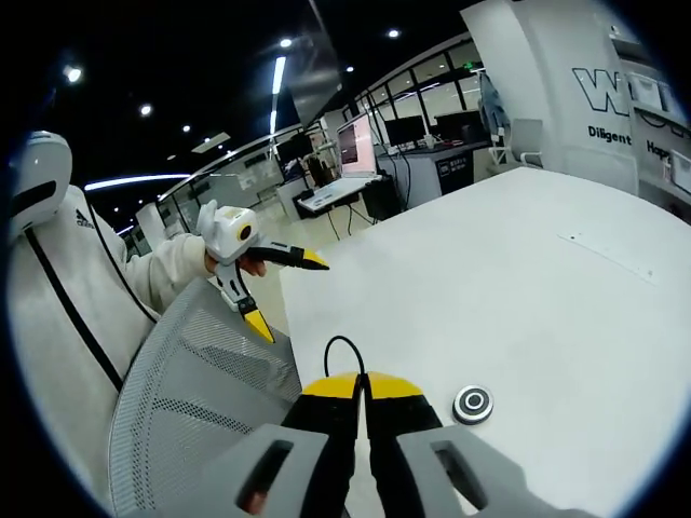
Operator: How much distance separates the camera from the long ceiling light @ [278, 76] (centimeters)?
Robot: approx. 216.7 cm
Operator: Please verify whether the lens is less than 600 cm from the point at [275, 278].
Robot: yes
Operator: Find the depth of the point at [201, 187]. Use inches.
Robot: approx. 182.1 in
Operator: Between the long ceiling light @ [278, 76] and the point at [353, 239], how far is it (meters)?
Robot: approx. 3.103 m
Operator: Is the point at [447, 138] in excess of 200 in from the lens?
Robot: no
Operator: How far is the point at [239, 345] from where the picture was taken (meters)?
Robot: approx. 0.283 m
